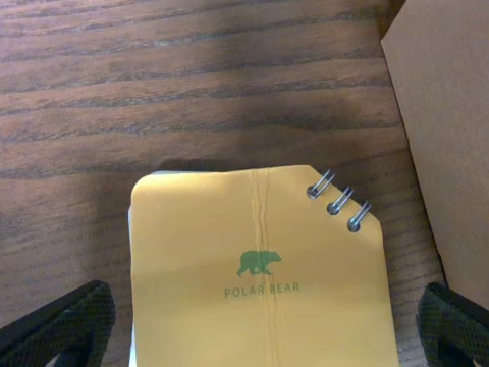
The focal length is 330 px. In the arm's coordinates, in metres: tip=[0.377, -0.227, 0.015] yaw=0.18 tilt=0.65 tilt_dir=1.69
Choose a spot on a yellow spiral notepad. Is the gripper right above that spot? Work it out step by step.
Yellow spiral notepad: at (256, 275)
Where the gripper would land: (259, 297)
Offset right in the picture ≈ -0.001 m
Offset up in the picture ≈ 0.006 m
Picture right, in the arm's axes = (cos(yaw), sin(yaw)) = (cos(0.18), sin(0.18)) = (0.984, 0.179)
Picture up, in the arm's axes = (-sin(yaw), cos(yaw)) = (-0.179, 0.984)
Move = offset right × picture right + offset up × picture up = -0.001 × (0.984, 0.179) + 0.006 × (-0.179, 0.984) = (-0.002, 0.006) m
Target = tip + move = (0.377, -0.227) + (-0.002, 0.006) = (0.375, -0.221) m
Length of the move = √((-0.002)² + 0.006²) = 0.006 m
Lined up (within 0.02 m)? 0.006 < 0.02, so yes
